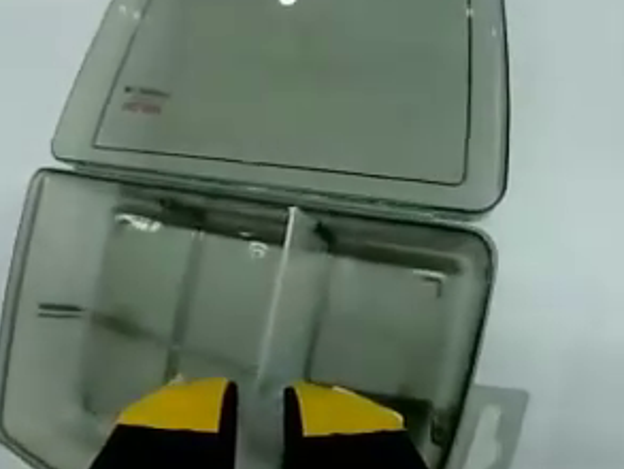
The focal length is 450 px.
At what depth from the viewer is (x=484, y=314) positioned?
105mm

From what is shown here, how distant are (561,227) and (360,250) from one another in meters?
0.073

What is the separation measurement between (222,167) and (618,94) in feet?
0.503

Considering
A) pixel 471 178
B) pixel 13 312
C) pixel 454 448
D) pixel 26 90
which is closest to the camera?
pixel 454 448

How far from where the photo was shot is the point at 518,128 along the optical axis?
0.493 ft

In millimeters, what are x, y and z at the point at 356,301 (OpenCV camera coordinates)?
(16, 23, 156)

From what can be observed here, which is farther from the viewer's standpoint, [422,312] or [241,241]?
[241,241]

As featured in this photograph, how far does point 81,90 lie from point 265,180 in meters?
0.093

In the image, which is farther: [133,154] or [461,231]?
[133,154]

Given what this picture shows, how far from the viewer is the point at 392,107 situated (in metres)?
0.138

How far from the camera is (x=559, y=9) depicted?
15.0cm

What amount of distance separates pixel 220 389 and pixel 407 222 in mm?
63

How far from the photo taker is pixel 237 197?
0.430 ft

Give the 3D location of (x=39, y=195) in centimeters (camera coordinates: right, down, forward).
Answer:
(-10.2, -1.3, 14.7)

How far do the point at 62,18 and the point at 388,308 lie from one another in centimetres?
24.8

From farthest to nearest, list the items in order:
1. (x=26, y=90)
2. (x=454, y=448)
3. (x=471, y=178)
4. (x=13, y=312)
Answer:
(x=26, y=90), (x=13, y=312), (x=471, y=178), (x=454, y=448)

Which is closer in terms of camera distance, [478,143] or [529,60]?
[478,143]

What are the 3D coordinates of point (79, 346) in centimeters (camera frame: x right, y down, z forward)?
(-10.2, 5.3, 18.0)

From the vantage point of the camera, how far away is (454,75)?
0.438 feet

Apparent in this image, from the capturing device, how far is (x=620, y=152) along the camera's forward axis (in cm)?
13.8

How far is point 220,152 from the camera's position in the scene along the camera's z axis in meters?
0.148

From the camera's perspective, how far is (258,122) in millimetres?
148
